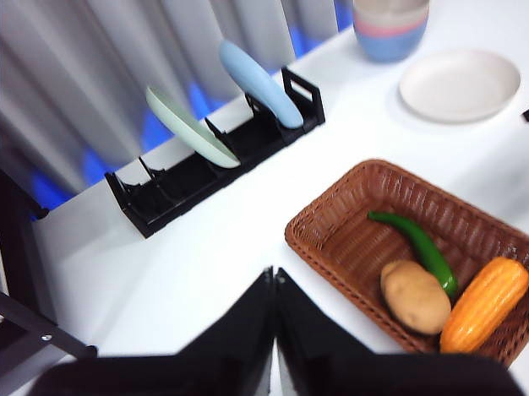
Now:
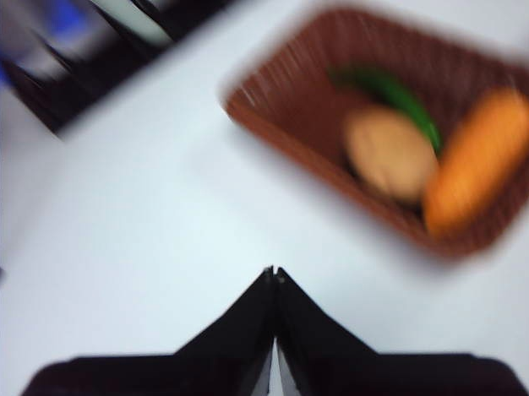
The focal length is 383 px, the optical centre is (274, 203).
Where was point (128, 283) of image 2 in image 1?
hidden
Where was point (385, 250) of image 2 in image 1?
hidden
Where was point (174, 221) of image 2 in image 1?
hidden
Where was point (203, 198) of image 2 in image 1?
hidden
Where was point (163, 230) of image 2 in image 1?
hidden
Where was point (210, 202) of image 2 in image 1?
hidden
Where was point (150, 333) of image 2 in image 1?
out of view
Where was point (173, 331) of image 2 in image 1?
out of view
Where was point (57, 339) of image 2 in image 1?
out of view
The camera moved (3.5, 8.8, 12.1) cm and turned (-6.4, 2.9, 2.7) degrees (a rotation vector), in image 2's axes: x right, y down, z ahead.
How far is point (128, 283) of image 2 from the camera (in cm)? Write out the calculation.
Same point in image 1: hidden, so can't triangulate
Depth by eye ≈ 39.7 cm
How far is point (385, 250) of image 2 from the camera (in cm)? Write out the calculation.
Same point in image 1: hidden, so can't triangulate
Depth by eye ≈ 35.2 cm
